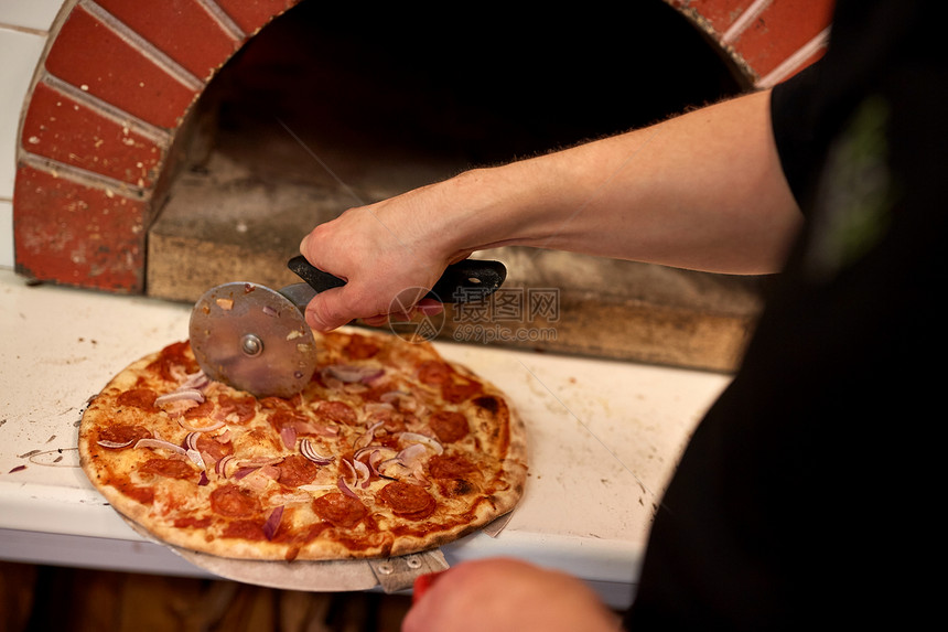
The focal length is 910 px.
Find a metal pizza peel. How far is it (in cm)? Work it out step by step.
Location: (319, 571)
Edges: (117, 512), (494, 535)
Span in pixels = sqrt((494 - 117)^2 + (535 - 512)^2) = 378 px
Real span: about 23.6 cm
Distance = focal length * real span / span in pixels = 910 * 23.6 / 378 = 56.8 cm
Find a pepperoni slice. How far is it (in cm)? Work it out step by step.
Location: (408, 500)
Edges: (379, 491), (433, 509)
Span in pixels = sqrt((433 - 379)^2 + (509 - 491)^2) = 57 px
Real span: about 3.9 cm
Distance = focal length * real span / span in pixels = 910 * 3.9 / 57 = 62.3 cm
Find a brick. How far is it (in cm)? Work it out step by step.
Location: (87, 139)
Edges: (27, 111), (158, 171)
Span in pixels = sqrt((158 - 27)^2 + (171 - 111)^2) = 144 px
Real span: about 12.2 cm
Distance = focal length * real span / span in pixels = 910 * 12.2 / 144 = 77.1 cm
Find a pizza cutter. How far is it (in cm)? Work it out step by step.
Location: (280, 328)
Edges: (194, 350), (505, 268)
Span in pixels = sqrt((505 - 194)^2 + (350 - 268)^2) = 322 px
Real span: about 23.2 cm
Distance = focal length * real span / span in pixels = 910 * 23.2 / 322 = 65.6 cm
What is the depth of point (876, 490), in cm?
35.6
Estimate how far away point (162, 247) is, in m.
0.82
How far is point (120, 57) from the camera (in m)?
0.74
